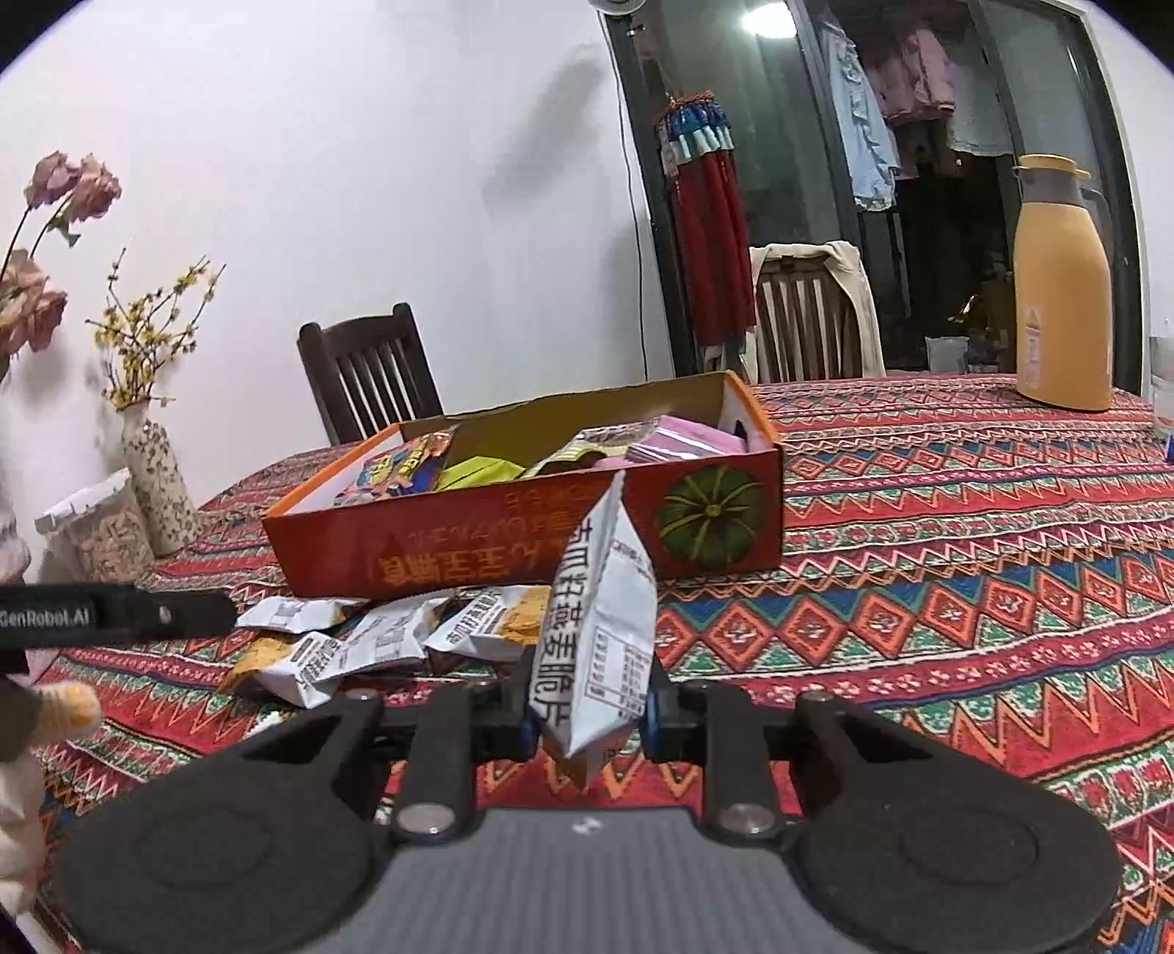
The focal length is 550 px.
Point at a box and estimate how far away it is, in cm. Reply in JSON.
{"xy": [711, 514], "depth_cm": 28.1}
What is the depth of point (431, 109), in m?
1.355
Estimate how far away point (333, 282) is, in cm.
101.3
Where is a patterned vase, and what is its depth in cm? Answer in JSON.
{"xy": [173, 518], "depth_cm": 53.0}
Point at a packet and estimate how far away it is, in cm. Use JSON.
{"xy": [593, 660], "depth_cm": 10.1}
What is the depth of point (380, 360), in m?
1.154
